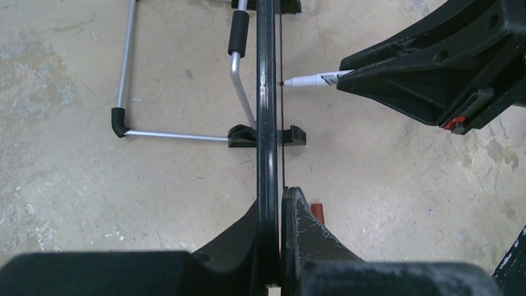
lateral offset of the white marker from the gripper fingers? Roughly is fine.
right by 28 millimeters
Estimate how much forward motion is left before the fingertips draw level with the white marker. Roughly is fine.
around 123 millimeters
